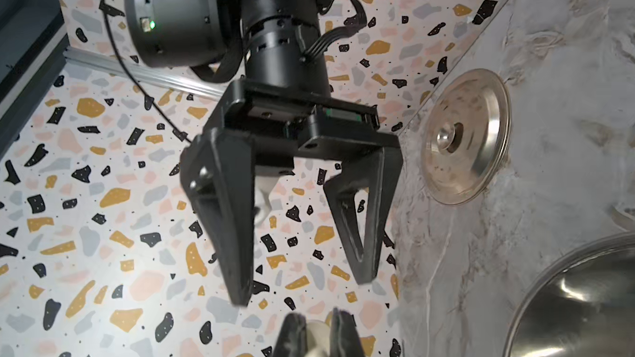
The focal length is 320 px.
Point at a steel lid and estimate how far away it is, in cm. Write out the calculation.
Position in the image: (468, 125)
Edge pixels: (454, 204), (476, 69)
Size in pixels = sqrt((476 - 454)**2 + (204 - 69)**2) = 137 px
Real size ~ 25.3 cm
Depth = focal length * real size / size in pixels = 320 * 25.3 / 137 = 59.1 cm
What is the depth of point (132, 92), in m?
0.870
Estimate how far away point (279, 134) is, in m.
0.181
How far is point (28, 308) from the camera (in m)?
0.570
